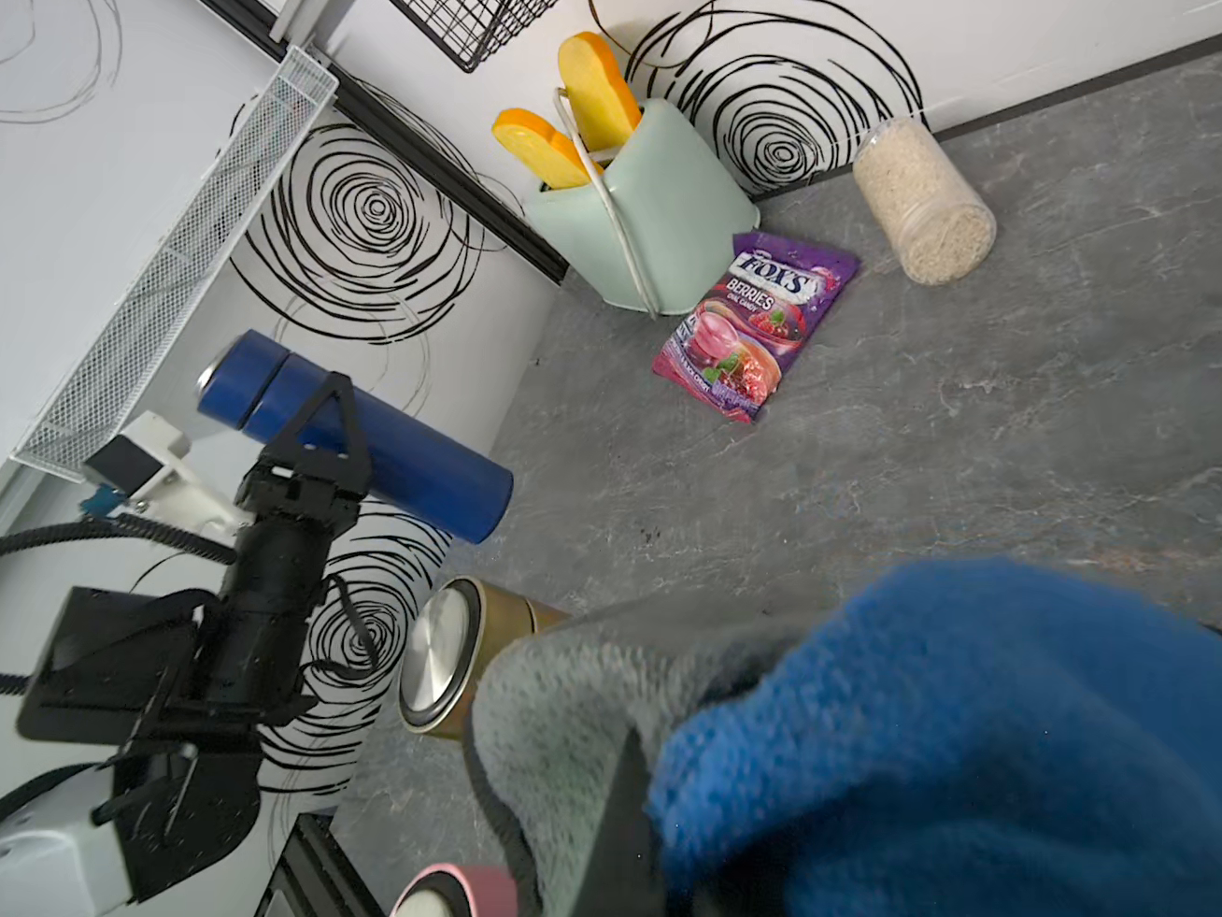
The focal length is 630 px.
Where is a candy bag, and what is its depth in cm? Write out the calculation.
Location: (752, 330)
Edges: (699, 399), (804, 242)
Size in the image = sqrt((804 - 699)**2 + (399 - 242)**2) = 189 px
Real size ~ 16.1 cm
Depth = focal length * real size / size in the image = 630 * 16.1 / 189 = 53.7 cm
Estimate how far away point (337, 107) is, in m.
0.778
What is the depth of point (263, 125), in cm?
66.4
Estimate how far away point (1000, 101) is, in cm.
52.7
